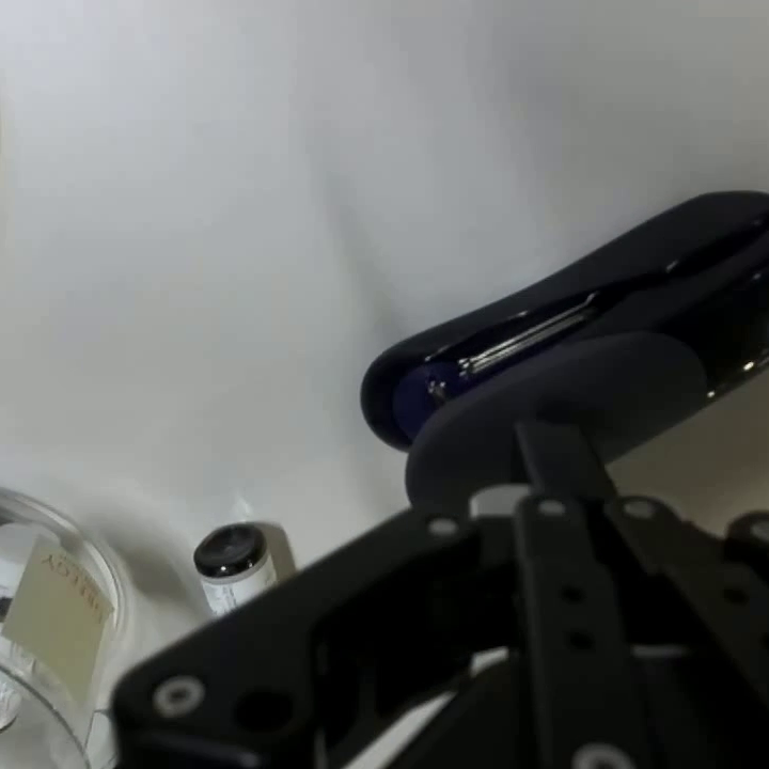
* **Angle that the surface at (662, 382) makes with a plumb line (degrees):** 81
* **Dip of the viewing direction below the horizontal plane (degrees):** 63
